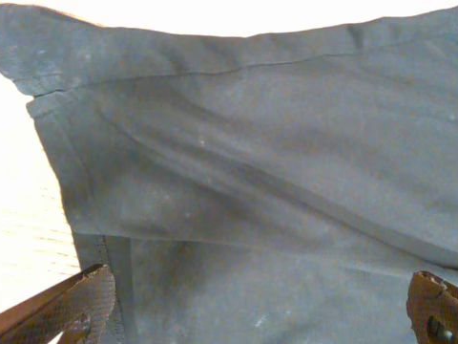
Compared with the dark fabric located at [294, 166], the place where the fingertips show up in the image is lower.
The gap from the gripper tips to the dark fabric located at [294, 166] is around 151 mm.
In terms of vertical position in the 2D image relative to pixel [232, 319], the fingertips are further up.
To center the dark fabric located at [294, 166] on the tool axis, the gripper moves 25 mm to the right and 29 mm down.
